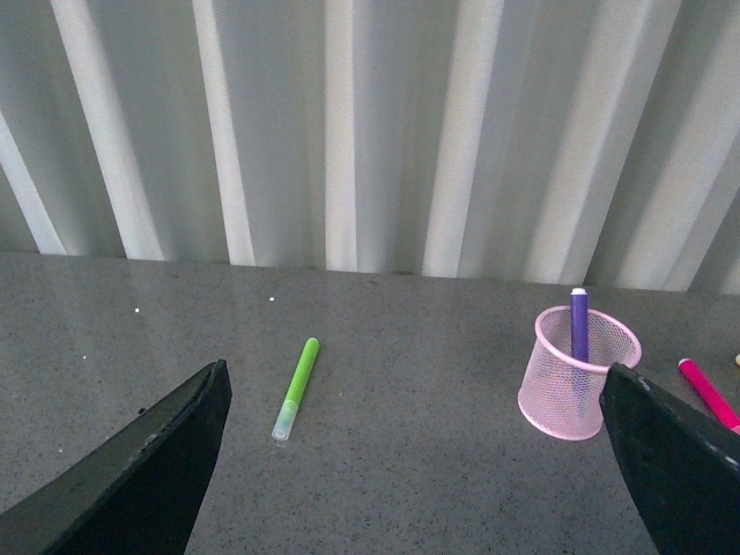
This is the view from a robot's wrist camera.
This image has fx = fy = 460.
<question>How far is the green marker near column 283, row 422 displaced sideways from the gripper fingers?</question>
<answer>8.8 cm left</answer>
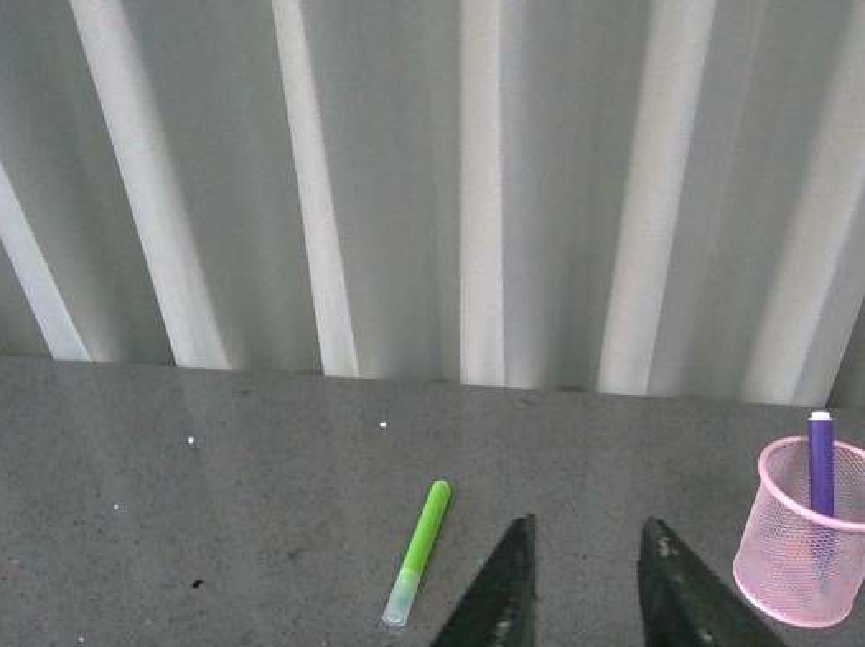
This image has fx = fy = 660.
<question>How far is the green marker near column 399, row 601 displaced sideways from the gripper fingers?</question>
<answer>8.7 cm left</answer>
